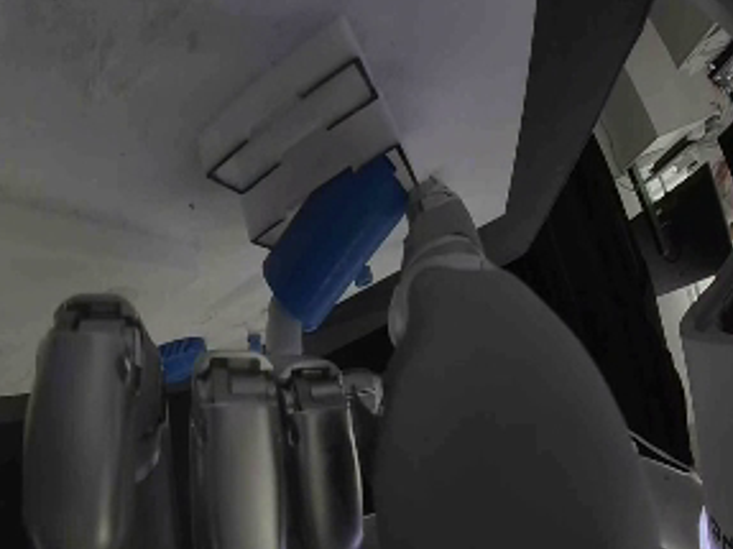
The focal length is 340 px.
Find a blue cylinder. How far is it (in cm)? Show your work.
Location: (346, 220)
Edge pixels: (299, 209), (366, 260)
Size in pixels = √((366 − 299)² + (260 − 209)²) = 84 px
Real size ≈ 2.9 cm
Depth = focal length × real size ÷ size in pixels = 340 × 2.9 ÷ 84 = 11.7 cm
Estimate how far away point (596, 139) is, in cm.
117.6
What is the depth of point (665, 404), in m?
1.079
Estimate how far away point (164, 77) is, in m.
0.074
